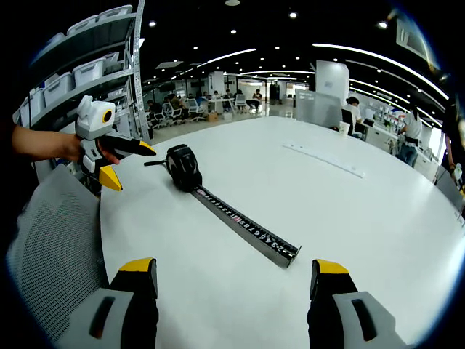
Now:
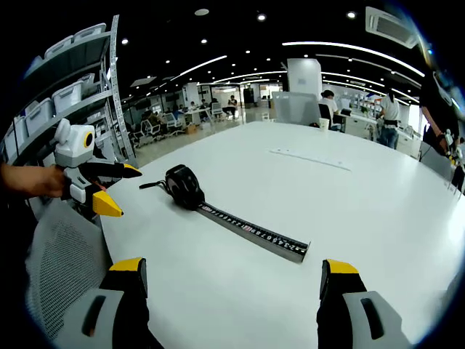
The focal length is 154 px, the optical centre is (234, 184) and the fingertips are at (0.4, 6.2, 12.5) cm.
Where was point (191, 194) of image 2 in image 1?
[188, 175]
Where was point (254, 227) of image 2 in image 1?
[244, 219]
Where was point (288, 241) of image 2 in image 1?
[277, 240]
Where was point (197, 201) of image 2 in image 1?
[194, 184]
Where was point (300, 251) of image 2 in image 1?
[288, 254]
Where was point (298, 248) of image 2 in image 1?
[286, 251]
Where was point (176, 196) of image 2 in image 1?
[174, 176]
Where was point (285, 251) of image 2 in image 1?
[271, 252]
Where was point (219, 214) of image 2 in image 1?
[211, 200]
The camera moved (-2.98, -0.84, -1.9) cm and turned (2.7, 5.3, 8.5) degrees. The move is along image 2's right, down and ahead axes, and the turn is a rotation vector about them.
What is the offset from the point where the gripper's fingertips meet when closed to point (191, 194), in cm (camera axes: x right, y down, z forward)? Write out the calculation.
Same point in image 1: (188, 175)
Lens distortion: small
With the camera's turn undone = (188, 175) rotated by (-2.7, -5.3, -8.5) degrees = (172, 190)
Parallax in x = 172 − 191 = -19 px
Pixels from centre = 172 − 234 = -62 px
Depth = (focal length × move right − pixels from centre × move ahead) / parallax = (154 × (-2.98) − (-62) × (-1.9)) / (-19) = (-458.92 − 117.8) / (-19) = -576.72 / (-19) = 30.4 cm
Right of the camera ≈ -8.7 cm
Down from the camera ≈ 2.0 cm
From the fingertips = (right, down, depth) − fingertips = (-8.7, 2.0, 30.4) − (0.4, 6.2, 12.5) = (-9.1, -4.2, 17.9) cm
Between the fingers? no
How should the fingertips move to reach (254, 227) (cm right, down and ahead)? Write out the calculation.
Same point in image 1: (244, 219)
Lens distortion: small
With the camera's turn undone = (244, 219) rotated by (-2.7, -5.3, -8.5) degrees = (235, 226)
Parallax in x = 235 − 254 = -19 px
Pixels from centre = 235 − 234 = 1 px
Depth = (focal length × move right − pixels from centre × move ahead) / parallax = (154 × (-2.98) − 1 × (-1.9)) / (-19) = (-458.92 − (-1.9)) / (-19) = -457.02 / (-19) = 24.1 cm
Right of the camera ≈ 3.3 cm
Down from the camera ≈ 7.0 cm
From the fingertips = (right, down, depth) − fingertips = (3.3, 7.0, 24.1) − (0.4, 6.2, 12.5) = (2.9, 0.8, 11.6) cm
Between the fingers? no
